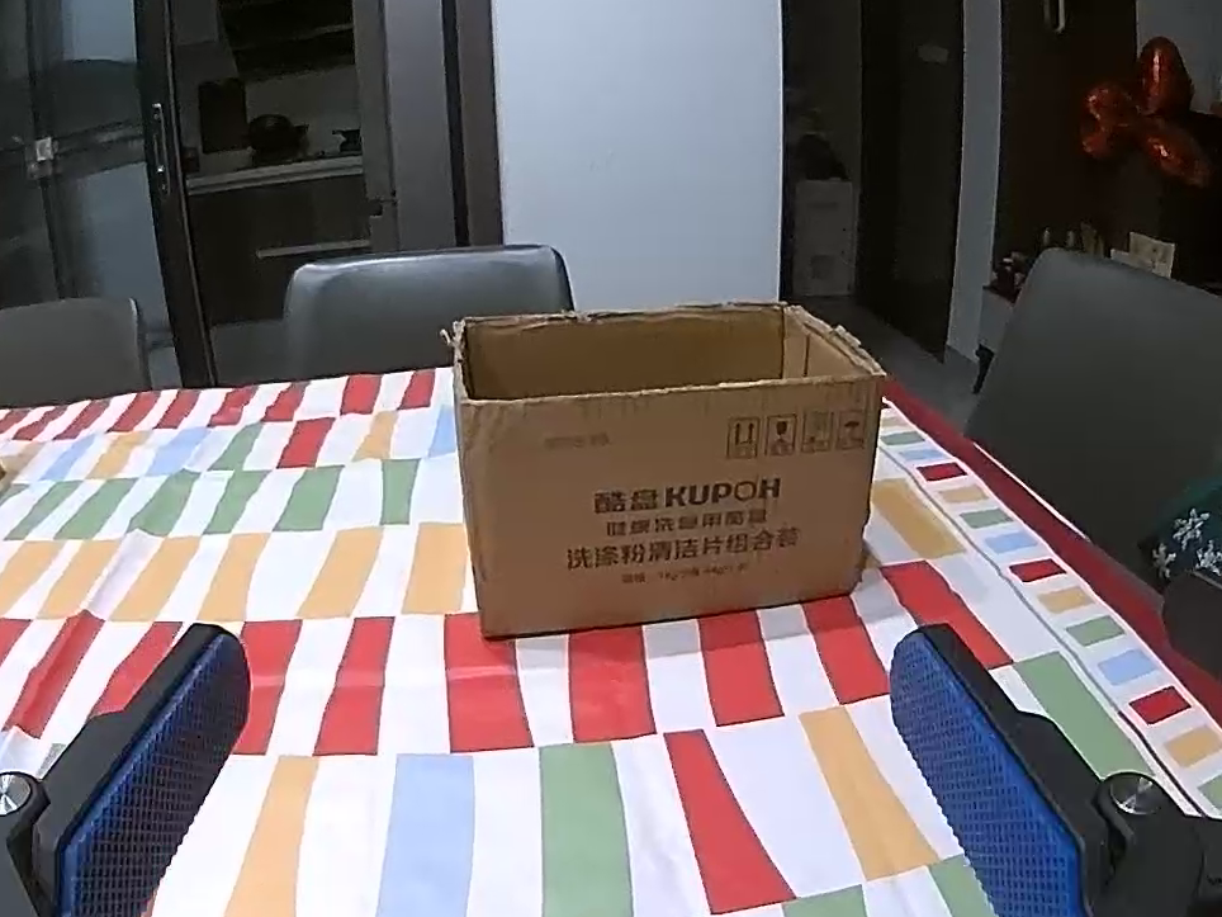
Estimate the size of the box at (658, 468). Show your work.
True span ≈ 22.7 cm
Opposite edges: (462, 479), (874, 456)
Span in the image = √((874 − 462)² + (479 − 456)²) = 413 px
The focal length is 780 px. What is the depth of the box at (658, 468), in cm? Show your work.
Depth = focal length × true span / span in the image = 780 × 22.7 / 413 = 42.9 cm
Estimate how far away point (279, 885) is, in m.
0.280
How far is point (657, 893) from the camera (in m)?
0.280
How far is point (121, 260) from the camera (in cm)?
163.7
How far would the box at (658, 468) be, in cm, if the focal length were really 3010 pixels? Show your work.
Depth = focal length × true span / span in the image = 3010 × 22.7 / 413 = 165.4 cm
